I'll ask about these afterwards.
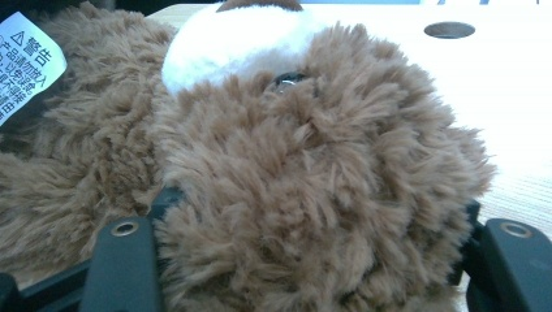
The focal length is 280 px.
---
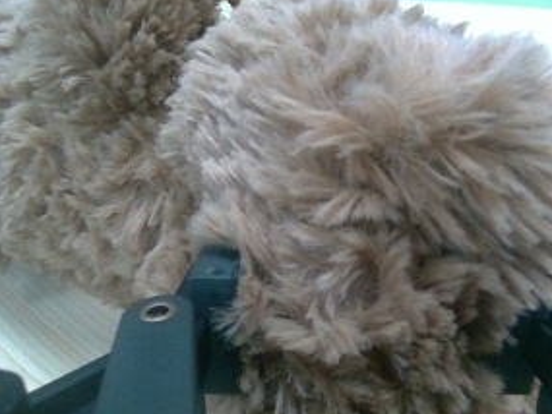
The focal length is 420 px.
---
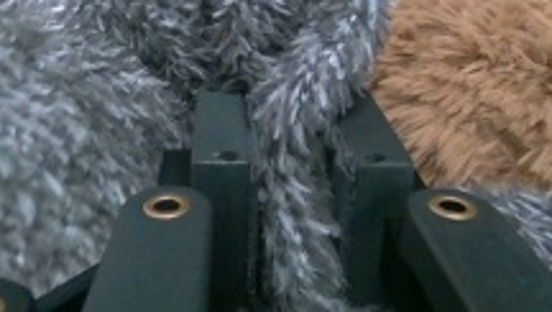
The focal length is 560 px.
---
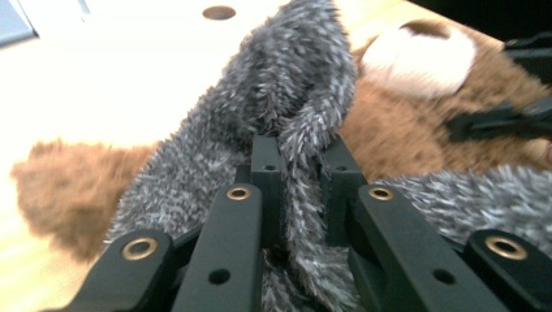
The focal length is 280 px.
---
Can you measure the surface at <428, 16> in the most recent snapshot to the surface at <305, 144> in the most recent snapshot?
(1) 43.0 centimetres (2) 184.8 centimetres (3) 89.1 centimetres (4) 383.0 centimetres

1

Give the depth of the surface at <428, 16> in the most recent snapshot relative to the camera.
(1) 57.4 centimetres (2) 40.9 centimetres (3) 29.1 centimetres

2

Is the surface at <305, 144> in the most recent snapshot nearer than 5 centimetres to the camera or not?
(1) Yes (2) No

2

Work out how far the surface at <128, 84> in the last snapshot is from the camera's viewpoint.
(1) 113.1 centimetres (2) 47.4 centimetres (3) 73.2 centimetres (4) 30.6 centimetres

4

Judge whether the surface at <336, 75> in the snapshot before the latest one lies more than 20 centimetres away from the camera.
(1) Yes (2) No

2

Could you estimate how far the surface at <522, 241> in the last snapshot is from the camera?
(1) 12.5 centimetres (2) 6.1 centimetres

2

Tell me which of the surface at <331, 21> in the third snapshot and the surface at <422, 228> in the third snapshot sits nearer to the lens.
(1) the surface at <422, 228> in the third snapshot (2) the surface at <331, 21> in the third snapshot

1

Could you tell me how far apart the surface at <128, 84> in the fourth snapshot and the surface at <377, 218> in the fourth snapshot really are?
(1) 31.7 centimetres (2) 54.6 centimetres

1

